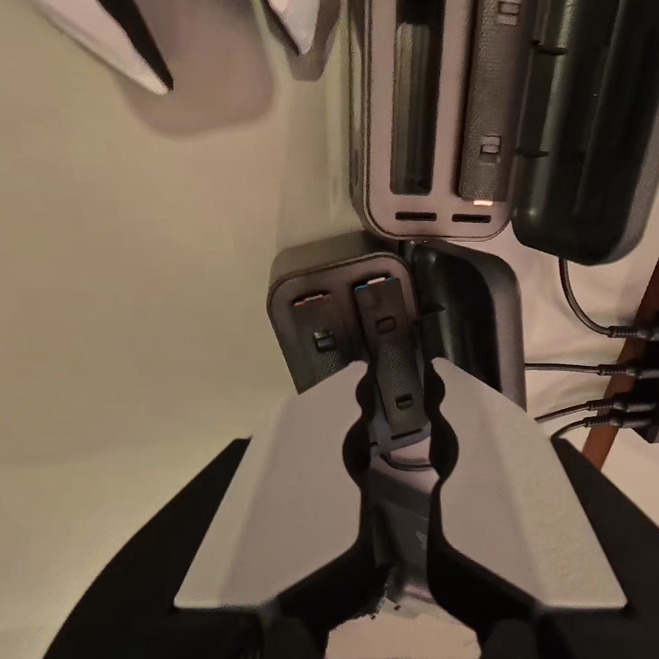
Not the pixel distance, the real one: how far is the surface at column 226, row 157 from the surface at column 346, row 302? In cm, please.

About 7.4 centimeters

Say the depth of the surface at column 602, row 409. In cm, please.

About 21.9 centimeters

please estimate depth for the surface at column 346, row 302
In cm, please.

About 14.1 centimeters

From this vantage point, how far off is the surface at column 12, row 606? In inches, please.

About 9.6 inches

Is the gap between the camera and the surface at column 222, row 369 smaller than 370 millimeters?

Yep

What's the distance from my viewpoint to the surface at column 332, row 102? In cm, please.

About 17.0 centimeters

